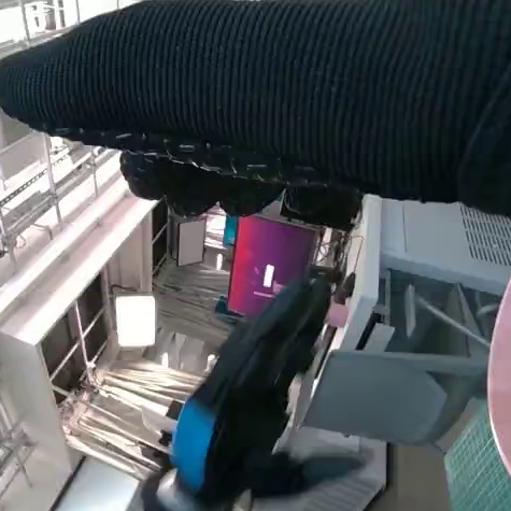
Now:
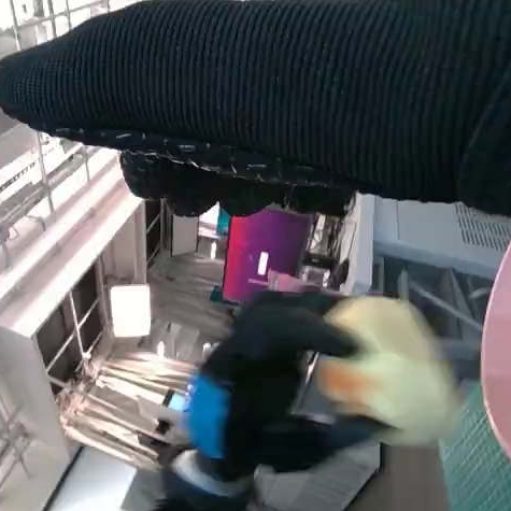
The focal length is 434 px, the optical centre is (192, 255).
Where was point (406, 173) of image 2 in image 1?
on the gripper
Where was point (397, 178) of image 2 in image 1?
on the gripper
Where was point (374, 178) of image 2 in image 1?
on the gripper
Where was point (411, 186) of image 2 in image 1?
on the gripper
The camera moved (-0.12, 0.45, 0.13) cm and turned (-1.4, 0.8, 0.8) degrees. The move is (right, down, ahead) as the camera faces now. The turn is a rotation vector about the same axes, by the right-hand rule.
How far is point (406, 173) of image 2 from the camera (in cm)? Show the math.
Match in image 1: it moves with the camera, so can't triangulate
Depth by eye ≈ 10.7 cm
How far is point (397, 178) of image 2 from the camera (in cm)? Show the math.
Match in image 1: it moves with the camera, so can't triangulate
Depth by eye ≈ 10.9 cm
